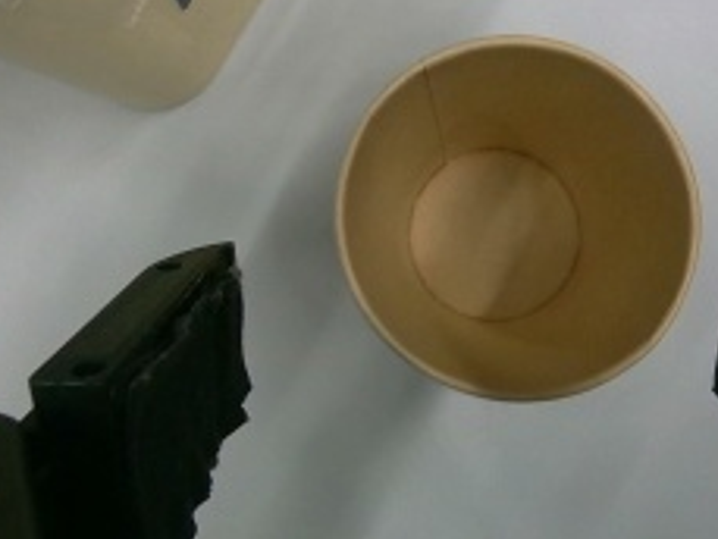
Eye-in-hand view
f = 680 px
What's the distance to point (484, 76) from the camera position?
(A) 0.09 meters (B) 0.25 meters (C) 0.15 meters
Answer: (C) 0.15 meters
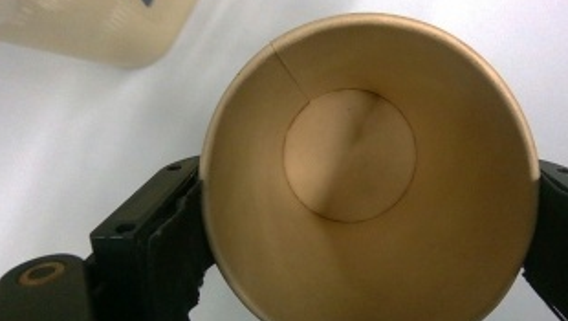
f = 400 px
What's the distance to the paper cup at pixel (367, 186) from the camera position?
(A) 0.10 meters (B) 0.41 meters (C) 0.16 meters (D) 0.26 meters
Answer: (C) 0.16 meters
